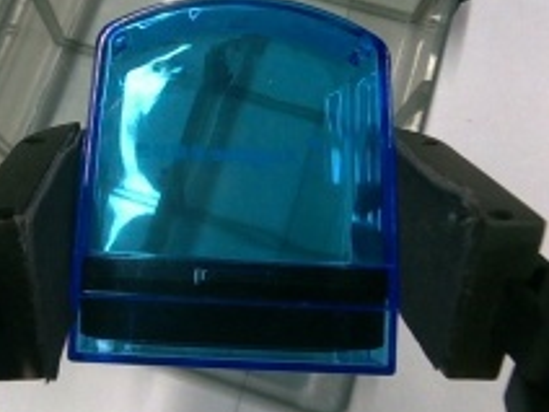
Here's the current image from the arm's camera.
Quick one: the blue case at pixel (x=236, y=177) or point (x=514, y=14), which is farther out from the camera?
Point (x=514, y=14).
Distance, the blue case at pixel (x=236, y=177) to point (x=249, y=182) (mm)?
2mm.
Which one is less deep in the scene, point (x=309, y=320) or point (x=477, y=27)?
Point (x=309, y=320).
